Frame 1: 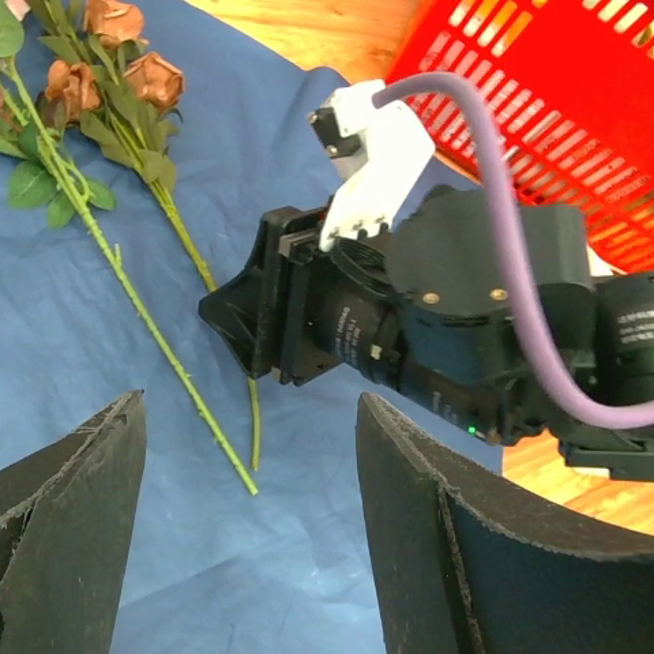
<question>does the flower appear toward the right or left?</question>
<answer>left</answer>
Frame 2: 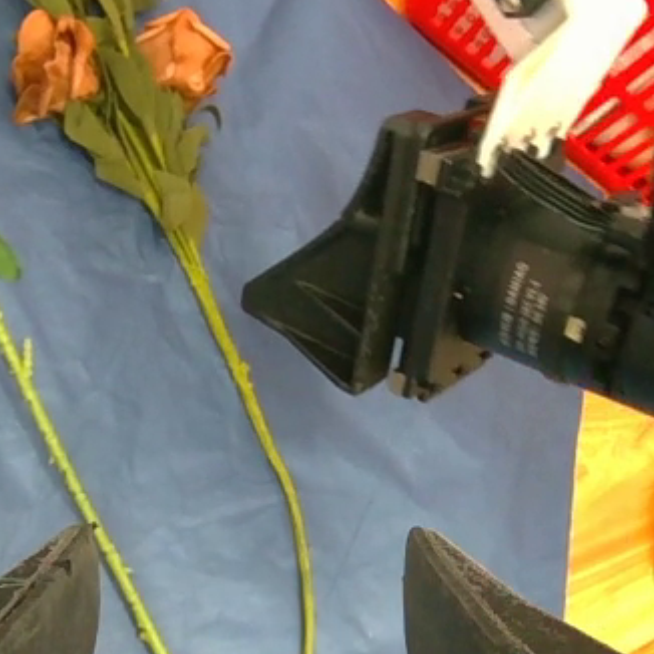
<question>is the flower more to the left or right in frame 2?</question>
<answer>left</answer>
